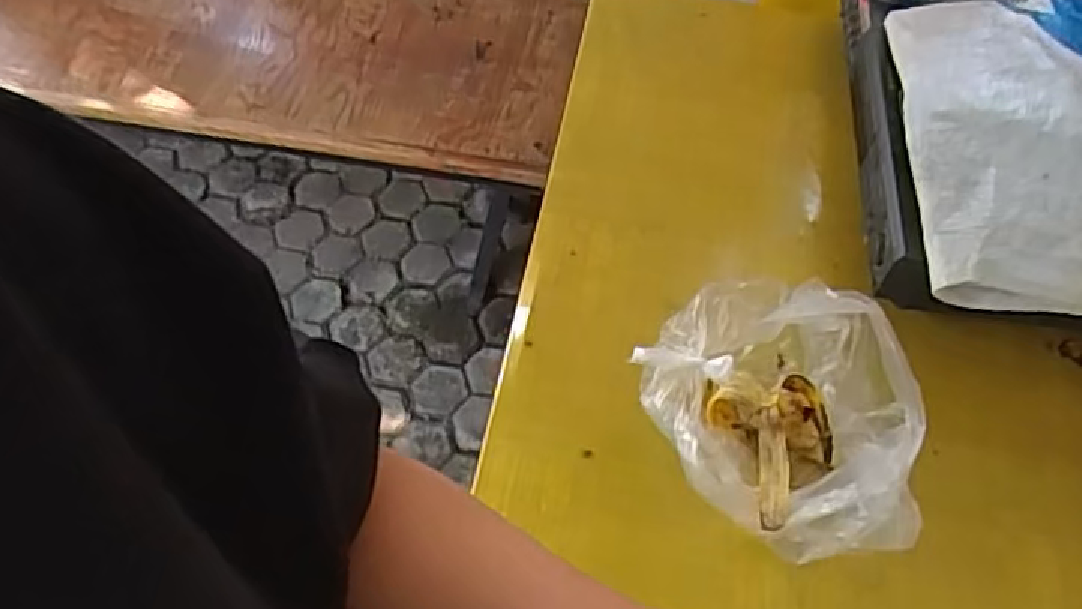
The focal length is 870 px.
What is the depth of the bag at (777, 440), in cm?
64.6
